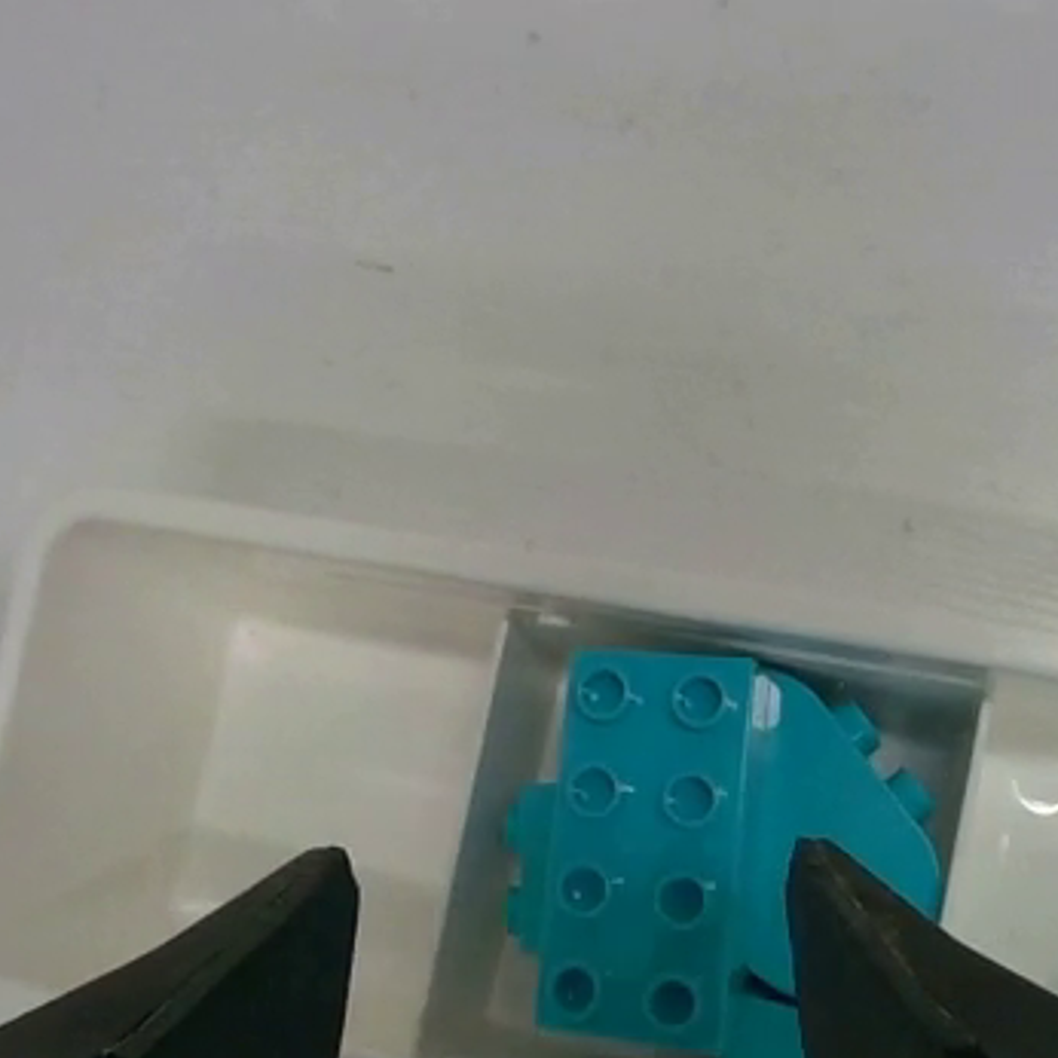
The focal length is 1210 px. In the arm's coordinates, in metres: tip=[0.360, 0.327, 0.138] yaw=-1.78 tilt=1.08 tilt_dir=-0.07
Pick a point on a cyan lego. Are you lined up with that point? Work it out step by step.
Cyan lego: at (704, 765)
Spot straight below the gripper: (654, 888)
Offset right in the image: about 0.009 m
Offset up in the image: about 0.019 m
Image right, in the arm's axes = (cos(yaw), sin(yaw)) = (cos(-1.78), sin(-1.78)) = (-0.208, -0.978)
Image up, in the arm's axes = (-sin(yaw), cos(yaw)) = (0.978, -0.208)
Move = offset right * image right + offset up * image up = 0.009 * (-0.208, -0.978) + 0.019 * (0.978, -0.208) = (0.017, -0.013) m
Target = tip + move = (0.360, 0.327) + (0.017, -0.013) = (0.377, 0.314) m
Length of the move = sqrt(0.017^2 + (-0.013)^2) = 0.021 m
Lined up (within 0.02 m)? 0.021 >= 0.02, so no
